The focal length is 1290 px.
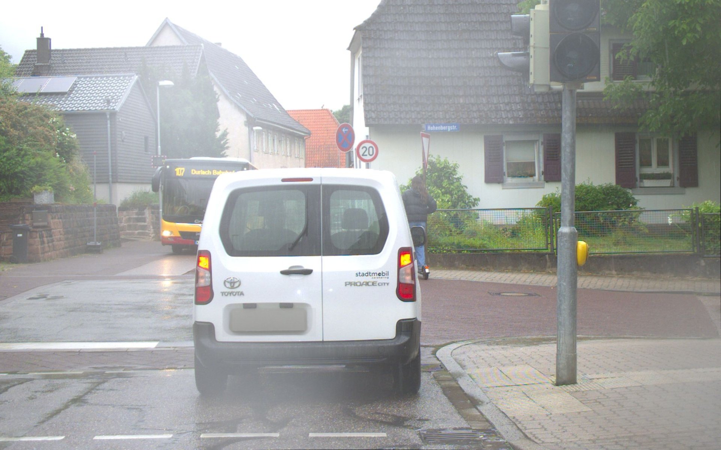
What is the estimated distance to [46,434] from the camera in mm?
8563

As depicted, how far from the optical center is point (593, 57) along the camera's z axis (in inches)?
1362

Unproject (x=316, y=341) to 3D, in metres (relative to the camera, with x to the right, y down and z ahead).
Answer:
(-0.31, 0.90, 9.60)

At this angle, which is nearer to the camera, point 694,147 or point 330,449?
point 330,449

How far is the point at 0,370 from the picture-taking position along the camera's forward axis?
12571 millimetres

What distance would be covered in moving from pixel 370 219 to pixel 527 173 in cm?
2480

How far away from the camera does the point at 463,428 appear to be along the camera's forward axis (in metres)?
9.30

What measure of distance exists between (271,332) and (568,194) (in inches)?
999

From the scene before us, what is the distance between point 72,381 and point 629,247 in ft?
63.5

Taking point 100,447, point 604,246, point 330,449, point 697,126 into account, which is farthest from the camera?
point 697,126

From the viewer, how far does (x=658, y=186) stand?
3429 cm

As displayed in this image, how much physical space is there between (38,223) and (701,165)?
56.4ft

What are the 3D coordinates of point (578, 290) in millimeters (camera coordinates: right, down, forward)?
(3666, 1170, 21456)

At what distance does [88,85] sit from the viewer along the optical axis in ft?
175

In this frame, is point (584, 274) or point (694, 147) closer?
point (584, 274)

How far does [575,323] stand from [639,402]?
745cm

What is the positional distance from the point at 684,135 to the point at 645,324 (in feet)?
51.8

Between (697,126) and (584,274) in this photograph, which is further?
(697,126)

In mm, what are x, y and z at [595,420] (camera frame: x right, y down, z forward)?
(1614, 1356, 8743)

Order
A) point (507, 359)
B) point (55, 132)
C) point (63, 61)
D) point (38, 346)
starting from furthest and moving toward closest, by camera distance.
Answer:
point (63, 61) > point (55, 132) > point (38, 346) > point (507, 359)

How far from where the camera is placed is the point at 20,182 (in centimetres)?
3619

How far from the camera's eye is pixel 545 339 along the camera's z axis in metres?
15.1

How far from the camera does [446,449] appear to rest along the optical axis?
8.14 meters
